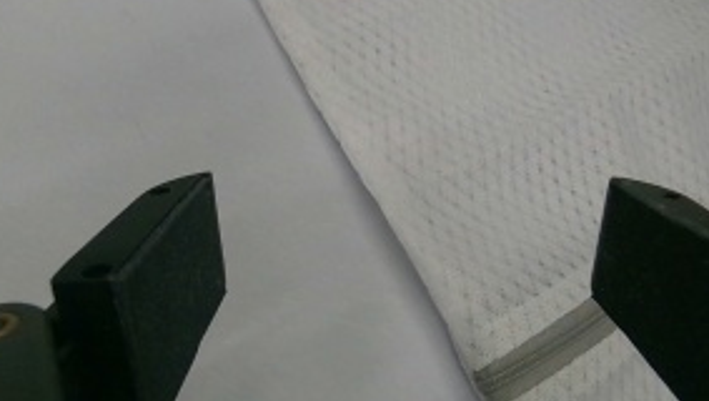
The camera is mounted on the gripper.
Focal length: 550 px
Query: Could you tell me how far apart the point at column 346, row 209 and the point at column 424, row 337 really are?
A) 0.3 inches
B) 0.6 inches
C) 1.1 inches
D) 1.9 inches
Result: D)
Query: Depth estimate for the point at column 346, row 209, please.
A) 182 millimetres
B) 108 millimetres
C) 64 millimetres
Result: A)
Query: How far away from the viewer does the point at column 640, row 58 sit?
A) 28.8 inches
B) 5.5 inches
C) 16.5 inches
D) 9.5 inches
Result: D)
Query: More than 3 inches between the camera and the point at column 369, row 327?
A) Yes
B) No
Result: A)
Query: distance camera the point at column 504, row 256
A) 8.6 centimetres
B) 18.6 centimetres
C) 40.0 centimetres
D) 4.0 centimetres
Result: B)
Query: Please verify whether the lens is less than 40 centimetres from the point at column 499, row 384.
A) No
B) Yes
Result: B)
